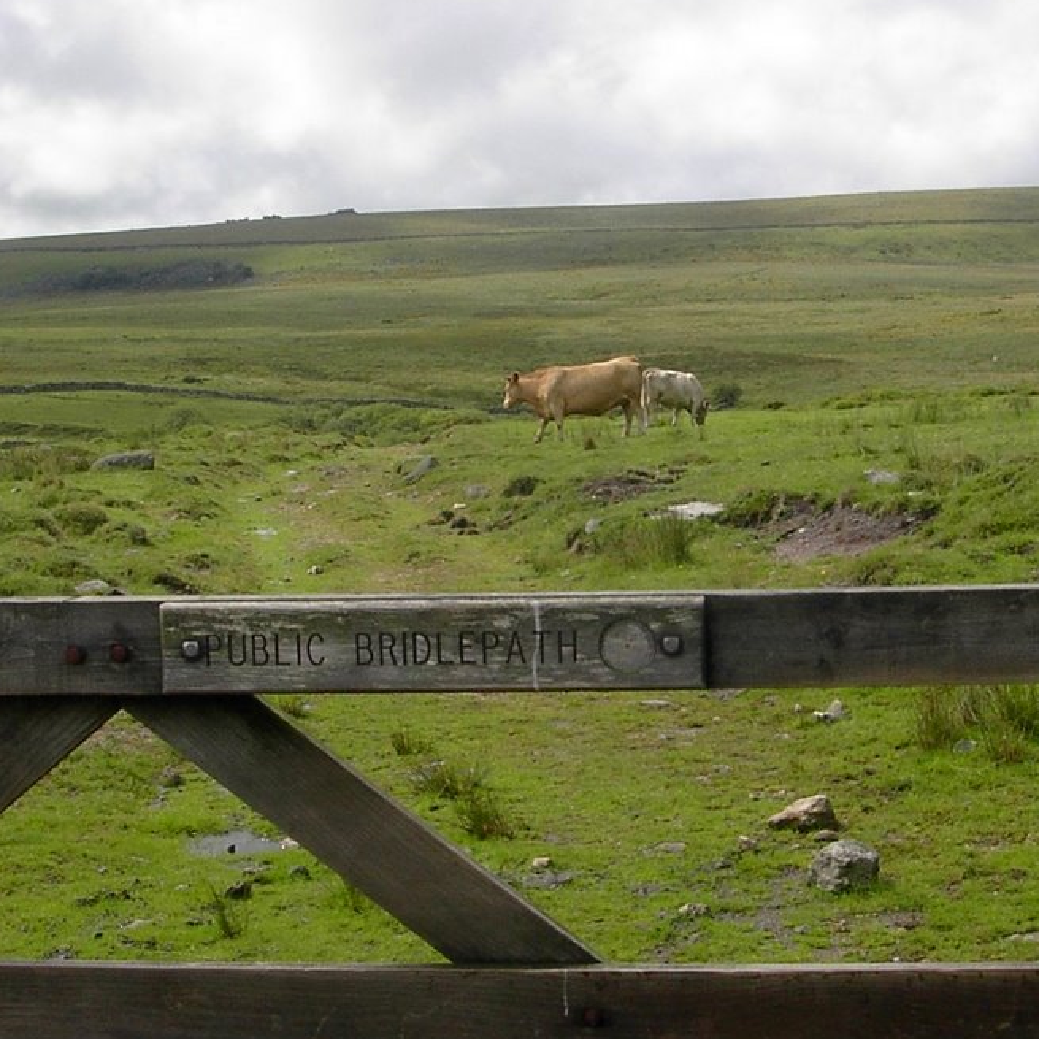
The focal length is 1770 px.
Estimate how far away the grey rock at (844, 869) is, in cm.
746.9
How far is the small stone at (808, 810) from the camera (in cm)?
839.1
